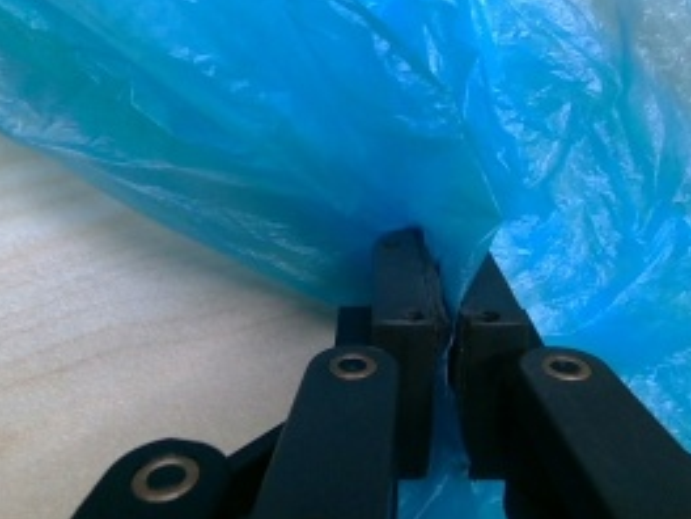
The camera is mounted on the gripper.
* **estimated depth of the spot at (82, 465):** 9.7 cm
* **straight-line distance the spot at (82, 465) to the spot at (160, 255):** 3.8 cm
* **depth reading for the spot at (174, 307):** 10.8 cm
